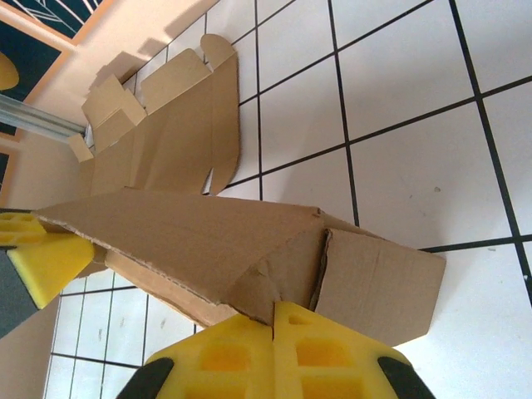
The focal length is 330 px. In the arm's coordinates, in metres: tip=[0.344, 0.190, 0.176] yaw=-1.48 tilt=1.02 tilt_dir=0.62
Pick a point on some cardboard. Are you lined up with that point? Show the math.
Cardboard: pixel (204, 253)
Spot straight below the gripper: (375, 323)
Error right in the image ≈ -0.011 m
Error up in the image ≈ 0.020 m
Image right, in the arm's axes = (cos(yaw), sin(yaw)) = (cos(-1.48), sin(-1.48)) = (0.091, -0.996)
Image up, in the arm's axes = (-sin(yaw), cos(yaw)) = (0.996, 0.091)
Move = error right × image right + error up × image up = -0.011 × (0.091, -0.996) + 0.020 × (0.996, 0.091) = (0.019, 0.013) m
New position = tip + move = (0.344, 0.190) + (0.019, 0.013) = (0.363, 0.203) m
Distance to move = √(0.019² + 0.013²) = 0.023 m
Lined up (within 0.02 m)? 0.023 ≥ 0.02, so no
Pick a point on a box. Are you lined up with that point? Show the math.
Box: pixel (165, 147)
Spot straight below the gripper: (375, 323)
Error right in the image ≈ -0.320 m
Error up in the image ≈ 0.247 m
Image right, in the arm's axes = (cos(yaw), sin(yaw)) = (cos(-1.48), sin(-1.48)) = (0.091, -0.996)
Image up, in the arm's axes = (-sin(yaw), cos(yaw)) = (0.996, 0.091)
Move = error right × image right + error up × image up = -0.320 × (0.091, -0.996) + 0.247 × (0.996, 0.091) = (0.217, 0.341) m
New position = tip + move = (0.344, 0.190) + (0.217, 0.341) = (0.561, 0.531) m
Distance to move = √(0.217² + 0.341²) = 0.404 m
Lined up (within 0.02 m)? 0.404 ≥ 0.02, so no
